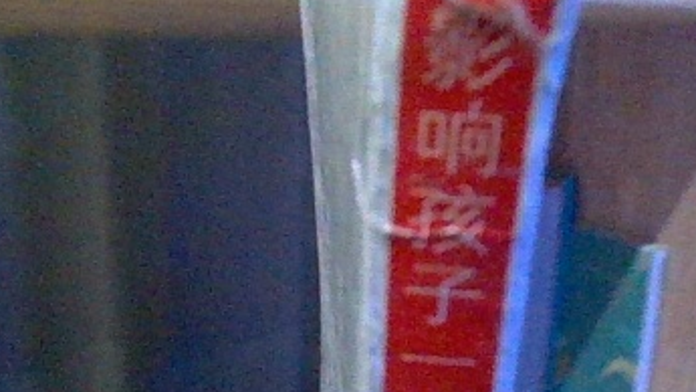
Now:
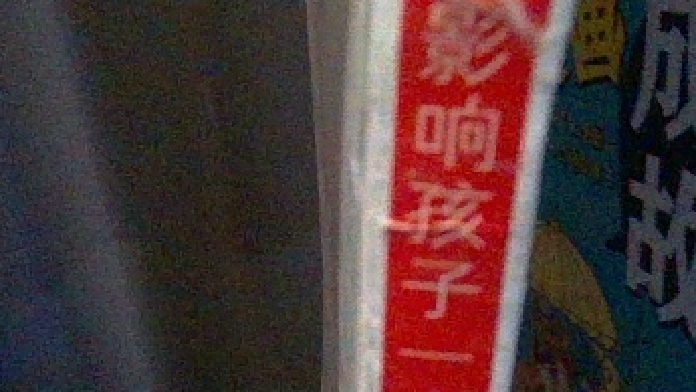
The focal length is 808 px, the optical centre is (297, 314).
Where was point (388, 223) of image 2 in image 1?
moved
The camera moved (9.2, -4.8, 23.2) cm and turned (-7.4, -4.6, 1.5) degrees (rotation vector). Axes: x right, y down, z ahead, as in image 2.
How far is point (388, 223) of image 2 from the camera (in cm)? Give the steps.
In image 1: it moved, so can't triangulate
Depth ≈ 5.7 cm
